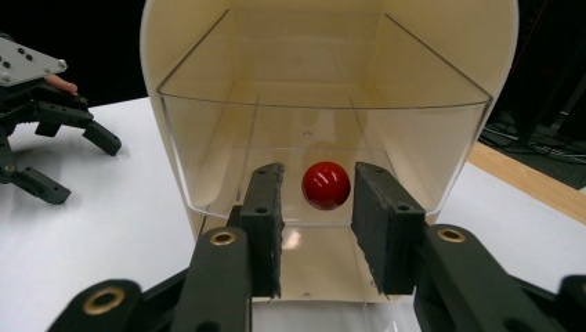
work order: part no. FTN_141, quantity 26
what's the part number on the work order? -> FTN_141
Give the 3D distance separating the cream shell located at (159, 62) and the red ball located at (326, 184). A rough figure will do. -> around 79 mm
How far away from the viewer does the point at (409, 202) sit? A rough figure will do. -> around 74 mm
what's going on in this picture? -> a black gripper has its two fingers around a shiny red ball in front of a cream housing with a clear plastic bin, with another robot gripper off to the left.
